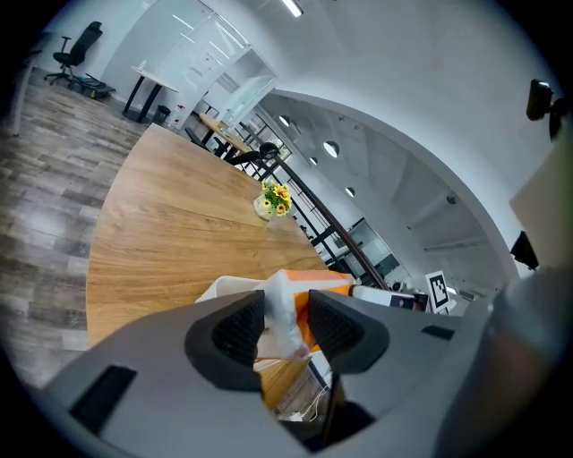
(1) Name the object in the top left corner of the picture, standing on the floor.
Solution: It is a black office chair.
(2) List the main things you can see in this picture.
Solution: Wooden table, flowers, gripper, orange-and-white item, office chair
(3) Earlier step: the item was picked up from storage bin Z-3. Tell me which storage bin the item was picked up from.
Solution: Bin Z-3
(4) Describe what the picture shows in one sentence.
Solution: A gripper holds an orange-and-white item beside a long wooden table in a bright office with a curved white ceiling.
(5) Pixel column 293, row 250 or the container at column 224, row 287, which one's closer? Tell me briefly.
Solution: The container at column 224, row 287, I think.
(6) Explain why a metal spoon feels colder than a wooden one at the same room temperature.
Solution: Metal conducts heat away from your hand faster than wood does.
